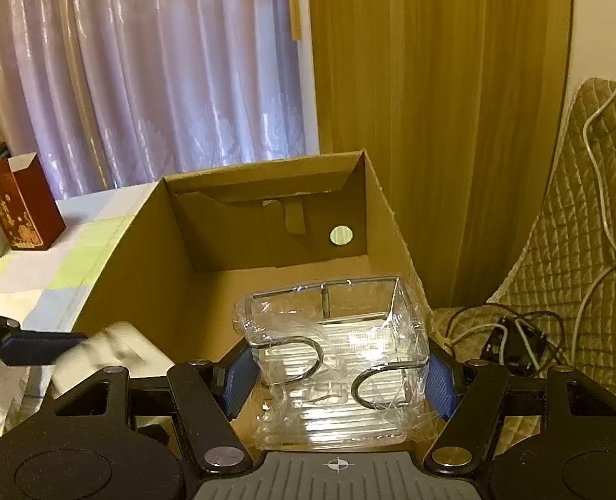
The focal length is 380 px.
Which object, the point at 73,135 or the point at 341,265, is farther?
the point at 73,135

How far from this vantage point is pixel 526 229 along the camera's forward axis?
2.630 ft

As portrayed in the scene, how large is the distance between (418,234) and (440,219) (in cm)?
5.6

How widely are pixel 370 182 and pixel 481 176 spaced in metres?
0.473

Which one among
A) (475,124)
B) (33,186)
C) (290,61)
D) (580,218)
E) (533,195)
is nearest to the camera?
(33,186)

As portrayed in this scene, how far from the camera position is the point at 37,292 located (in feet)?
1.475

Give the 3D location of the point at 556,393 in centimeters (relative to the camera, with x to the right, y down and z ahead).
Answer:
(5.4, 3.2, 6.9)

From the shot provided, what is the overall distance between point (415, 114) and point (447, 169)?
133 millimetres

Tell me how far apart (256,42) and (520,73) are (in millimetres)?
986

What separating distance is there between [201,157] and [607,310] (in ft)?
4.888

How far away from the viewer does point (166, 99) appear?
1394 mm

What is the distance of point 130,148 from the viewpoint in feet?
4.799

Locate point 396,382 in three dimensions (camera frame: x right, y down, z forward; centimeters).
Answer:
(2.6, 4.0, 11.0)

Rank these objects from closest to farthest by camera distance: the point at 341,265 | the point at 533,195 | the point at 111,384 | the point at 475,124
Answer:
1. the point at 111,384
2. the point at 341,265
3. the point at 475,124
4. the point at 533,195

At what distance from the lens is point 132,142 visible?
4.766ft

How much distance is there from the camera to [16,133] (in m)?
1.312

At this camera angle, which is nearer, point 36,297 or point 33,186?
point 36,297

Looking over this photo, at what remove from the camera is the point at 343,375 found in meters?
0.115

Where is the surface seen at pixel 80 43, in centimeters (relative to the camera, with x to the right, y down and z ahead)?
(-89.2, -78.4, 114.8)

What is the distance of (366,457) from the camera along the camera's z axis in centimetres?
5.7

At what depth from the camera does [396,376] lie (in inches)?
4.35

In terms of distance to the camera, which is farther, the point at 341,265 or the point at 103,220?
the point at 103,220

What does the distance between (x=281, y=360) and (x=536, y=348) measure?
695mm
